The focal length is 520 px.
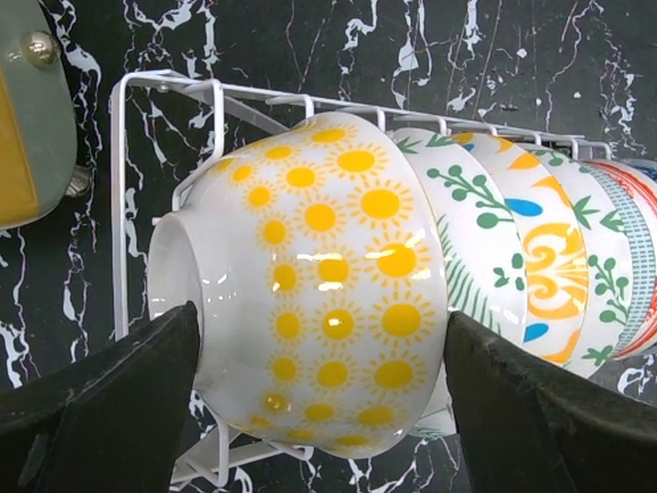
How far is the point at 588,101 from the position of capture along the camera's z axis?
0.364 meters

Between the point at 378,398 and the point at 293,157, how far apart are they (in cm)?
7.2

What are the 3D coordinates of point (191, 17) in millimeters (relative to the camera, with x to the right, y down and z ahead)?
(-102, -169, 384)

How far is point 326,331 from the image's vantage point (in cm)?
13.5

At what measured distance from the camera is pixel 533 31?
1.196 feet

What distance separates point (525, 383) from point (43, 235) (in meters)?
0.406

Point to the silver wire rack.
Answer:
[164, 88]

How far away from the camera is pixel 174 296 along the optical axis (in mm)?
161

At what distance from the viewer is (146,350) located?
10.6cm

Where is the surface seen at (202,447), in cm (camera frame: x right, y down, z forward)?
(-5.6, 8.8, 22.6)

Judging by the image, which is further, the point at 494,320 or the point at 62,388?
the point at 494,320

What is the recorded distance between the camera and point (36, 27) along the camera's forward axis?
34.9cm

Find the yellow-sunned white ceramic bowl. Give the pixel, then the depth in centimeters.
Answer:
[323,289], 13.4 centimeters

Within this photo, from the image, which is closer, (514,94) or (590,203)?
(590,203)

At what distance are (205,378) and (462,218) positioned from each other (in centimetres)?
9.1

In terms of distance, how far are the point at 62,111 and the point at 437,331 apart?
0.322 metres

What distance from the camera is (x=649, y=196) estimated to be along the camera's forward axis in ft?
0.828

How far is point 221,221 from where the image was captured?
14.2 cm

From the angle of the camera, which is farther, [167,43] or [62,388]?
[167,43]
